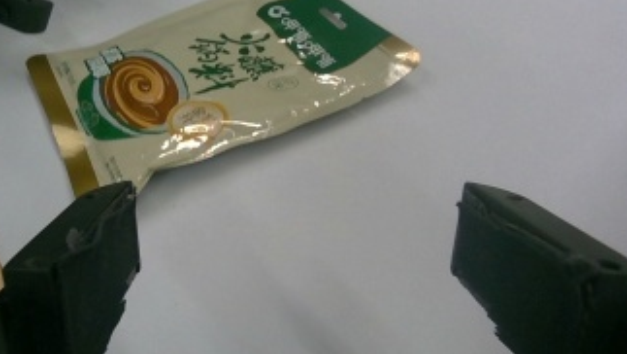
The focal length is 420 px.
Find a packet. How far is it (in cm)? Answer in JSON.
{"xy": [266, 57], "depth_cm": 23.5}
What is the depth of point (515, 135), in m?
0.211
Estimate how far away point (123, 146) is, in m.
0.195
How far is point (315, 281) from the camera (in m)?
0.174
